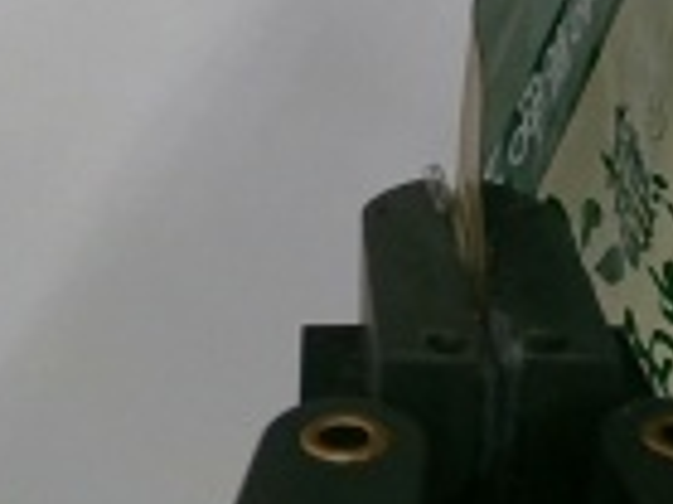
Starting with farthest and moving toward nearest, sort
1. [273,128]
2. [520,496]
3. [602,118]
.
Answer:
1. [273,128]
2. [602,118]
3. [520,496]

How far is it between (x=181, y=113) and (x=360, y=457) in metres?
0.24

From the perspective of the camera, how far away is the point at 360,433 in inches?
2.99

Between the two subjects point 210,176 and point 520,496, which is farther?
point 210,176

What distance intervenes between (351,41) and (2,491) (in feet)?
0.52

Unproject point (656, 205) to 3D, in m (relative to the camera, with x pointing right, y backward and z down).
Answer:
(0.044, -0.144, -0.006)

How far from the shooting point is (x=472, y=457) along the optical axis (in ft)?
0.27

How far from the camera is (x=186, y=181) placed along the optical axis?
0.964ft

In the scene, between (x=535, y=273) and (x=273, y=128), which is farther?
(x=273, y=128)

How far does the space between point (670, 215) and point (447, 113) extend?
0.510 ft

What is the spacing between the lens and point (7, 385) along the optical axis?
0.882 feet

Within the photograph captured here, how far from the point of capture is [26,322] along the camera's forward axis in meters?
0.28

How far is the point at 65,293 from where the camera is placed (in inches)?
11.03

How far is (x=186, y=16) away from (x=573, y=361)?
0.870 feet

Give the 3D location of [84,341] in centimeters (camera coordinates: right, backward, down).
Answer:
(-6.5, -27.3, 2.3)

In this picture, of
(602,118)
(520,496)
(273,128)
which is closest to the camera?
(520,496)

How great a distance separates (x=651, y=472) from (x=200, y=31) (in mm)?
271

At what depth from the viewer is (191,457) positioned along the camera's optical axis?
0.26 meters

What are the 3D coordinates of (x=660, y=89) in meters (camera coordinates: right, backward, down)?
(0.047, -0.151, -0.024)

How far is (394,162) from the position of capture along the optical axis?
29.1 cm

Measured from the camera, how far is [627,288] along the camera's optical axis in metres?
0.14

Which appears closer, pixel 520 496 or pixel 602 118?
pixel 520 496

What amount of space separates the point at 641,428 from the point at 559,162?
62 mm
